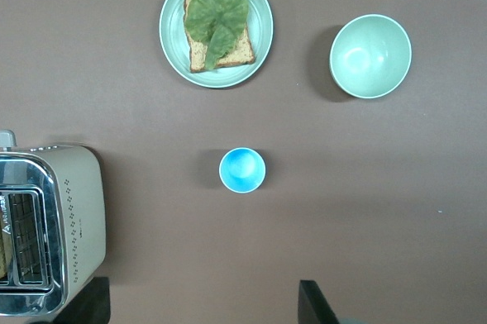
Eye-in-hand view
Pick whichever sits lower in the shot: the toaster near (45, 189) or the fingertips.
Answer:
the fingertips
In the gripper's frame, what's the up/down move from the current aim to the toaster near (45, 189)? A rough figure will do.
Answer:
2 cm up
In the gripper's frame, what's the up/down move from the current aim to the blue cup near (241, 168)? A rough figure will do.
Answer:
4 cm up
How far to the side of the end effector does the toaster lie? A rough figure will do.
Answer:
24 cm to the left
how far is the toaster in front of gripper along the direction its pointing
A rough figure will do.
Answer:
approx. 29 cm
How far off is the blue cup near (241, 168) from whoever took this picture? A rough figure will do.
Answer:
approx. 60 cm
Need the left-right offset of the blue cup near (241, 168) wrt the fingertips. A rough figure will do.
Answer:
4 cm to the right
